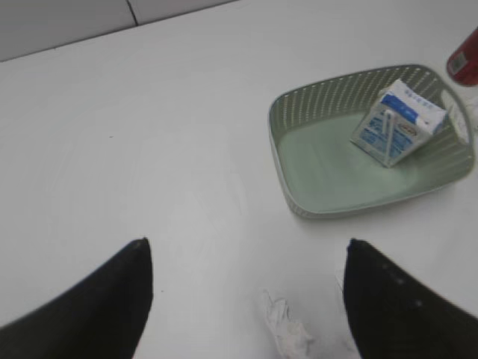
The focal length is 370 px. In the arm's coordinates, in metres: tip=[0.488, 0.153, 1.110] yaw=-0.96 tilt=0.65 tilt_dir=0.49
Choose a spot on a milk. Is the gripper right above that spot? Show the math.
Milk: at (396, 123)
Spot straight below the gripper: (218, 274)
Error right in the picture ≈ 0.192 m
Error up in the picture ≈ 0.164 m
Picture right, in the arm's axes = (cos(yaw), sin(yaw)) = (cos(-0.96), sin(-0.96)) = (0.574, -0.819)
Picture up, in the arm's axes = (-sin(yaw), cos(yaw)) = (0.819, 0.574)
Move = error right · picture right + error up · picture up = 0.192 · (0.574, -0.819) + 0.164 · (0.819, 0.574) = (0.245, -0.063) m
Goal = tip + move = (0.488, 0.153) + (0.245, -0.063) = (0.733, 0.090) m
Distance to move = √(0.245² + (-0.063)²) = 0.253 m
Lined up (within 0.02 m)? 0.253 ≥ 0.02, so no
